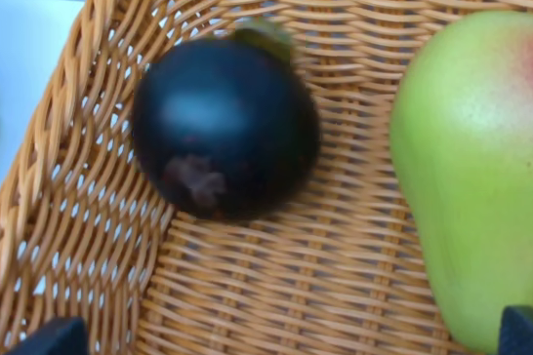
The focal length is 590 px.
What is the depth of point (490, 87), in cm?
15.9
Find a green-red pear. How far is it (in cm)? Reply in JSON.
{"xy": [495, 169], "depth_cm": 16.0}
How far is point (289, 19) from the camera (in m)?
0.229
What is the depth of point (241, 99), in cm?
17.7
